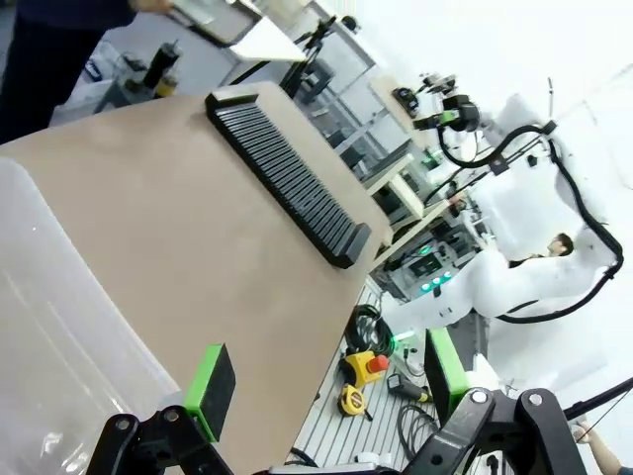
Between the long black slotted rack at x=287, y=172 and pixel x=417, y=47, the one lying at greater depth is pixel x=417, y=47.
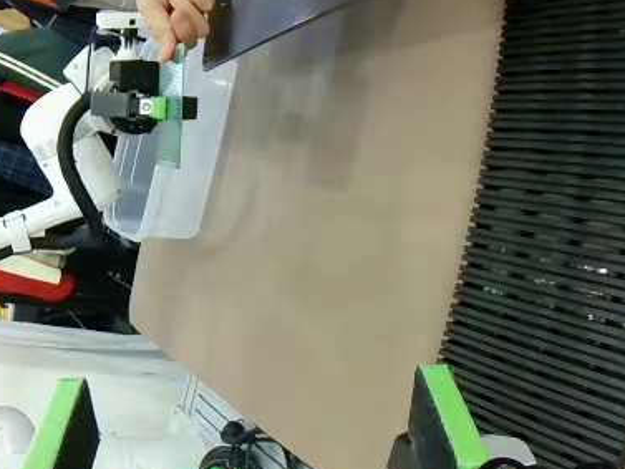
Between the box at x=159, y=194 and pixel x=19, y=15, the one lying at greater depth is pixel x=19, y=15.
